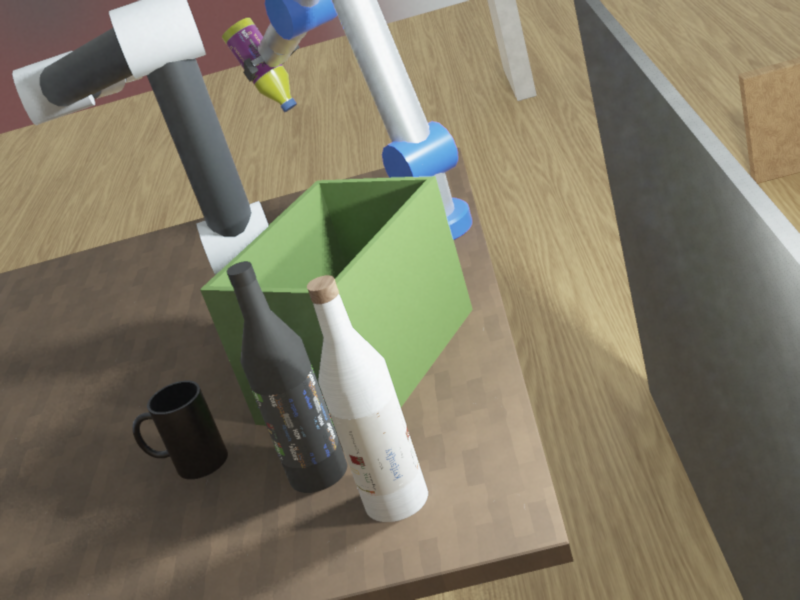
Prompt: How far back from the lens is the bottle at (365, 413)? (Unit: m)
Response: 1.20 meters

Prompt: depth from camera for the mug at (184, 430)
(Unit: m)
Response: 1.42 meters

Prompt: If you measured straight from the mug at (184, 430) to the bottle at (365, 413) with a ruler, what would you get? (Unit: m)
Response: 0.32 meters

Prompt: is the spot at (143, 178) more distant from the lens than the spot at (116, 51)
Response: yes

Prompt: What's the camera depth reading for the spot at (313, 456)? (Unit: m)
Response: 1.34 meters

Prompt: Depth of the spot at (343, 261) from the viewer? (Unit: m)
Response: 1.69 meters

